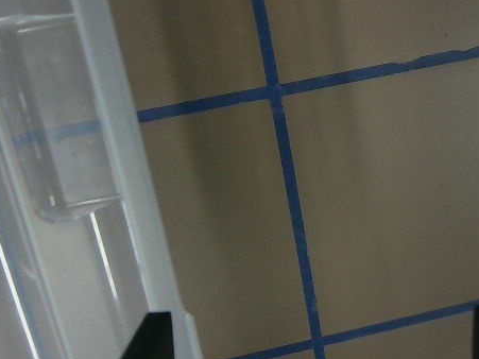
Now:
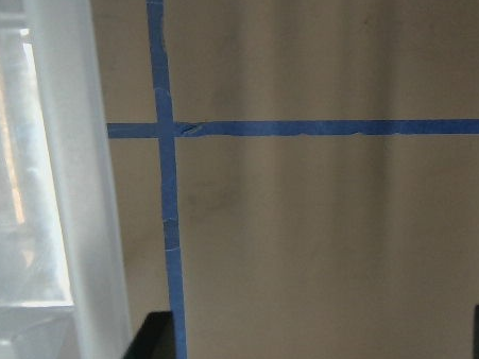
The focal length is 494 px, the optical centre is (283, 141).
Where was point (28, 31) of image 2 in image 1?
out of view
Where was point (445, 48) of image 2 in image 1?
[183, 44]
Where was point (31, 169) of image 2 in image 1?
out of view
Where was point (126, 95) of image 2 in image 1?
out of view
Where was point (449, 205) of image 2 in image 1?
[229, 167]
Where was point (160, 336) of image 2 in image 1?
on the gripper
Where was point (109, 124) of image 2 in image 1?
out of view
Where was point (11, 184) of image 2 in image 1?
out of view
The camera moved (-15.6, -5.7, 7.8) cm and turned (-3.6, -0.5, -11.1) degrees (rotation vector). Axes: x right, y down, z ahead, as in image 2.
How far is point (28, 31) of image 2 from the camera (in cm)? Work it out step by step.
In image 1: out of view, so can't triangulate
Depth by eye ~ 27.9 cm
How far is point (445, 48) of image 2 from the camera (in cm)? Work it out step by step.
In image 1: (183, 44)
Lens distortion: small
Corrected for the turn = (183, 44) rotated by (3.6, 0.5, 11.1) degrees = (210, -6)
Disparity in x = 210 - 445 = -235 px
Pixels from centre = 210 - 283 = -73 px
Depth = (focal length * move right - pixels from centre * move ahead) / disparity = (494 * (-15.6) - (-73) * 7.8) / (-235) = (-7706.4 - (-569.4)) / (-235) = -7137 / (-235) = 30.4 cm
